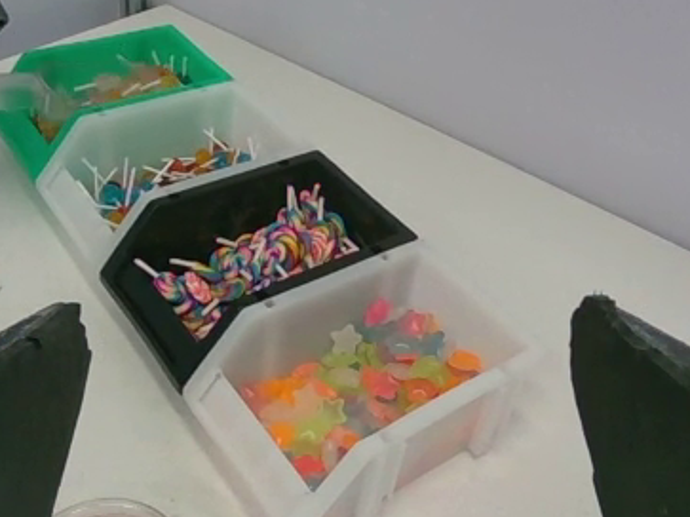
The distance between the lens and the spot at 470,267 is 26.0 inches.
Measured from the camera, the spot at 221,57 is 35.3 inches away.
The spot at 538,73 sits 28.1 inches from the camera.
